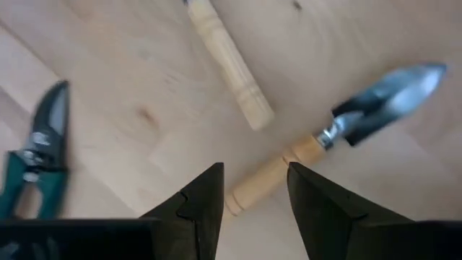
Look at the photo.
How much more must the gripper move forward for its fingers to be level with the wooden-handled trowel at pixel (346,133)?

about 1.8 inches

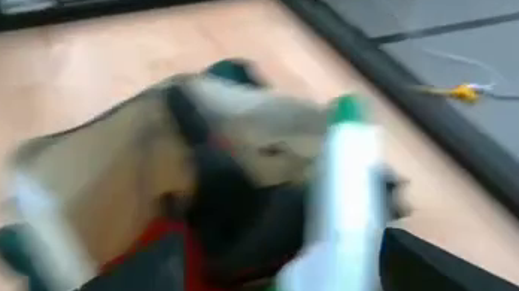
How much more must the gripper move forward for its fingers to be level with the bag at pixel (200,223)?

about 4.3 inches

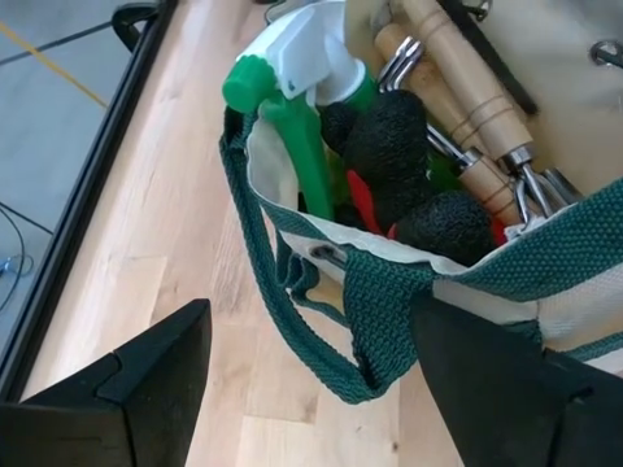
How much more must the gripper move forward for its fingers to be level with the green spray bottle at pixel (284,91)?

about 2.5 inches

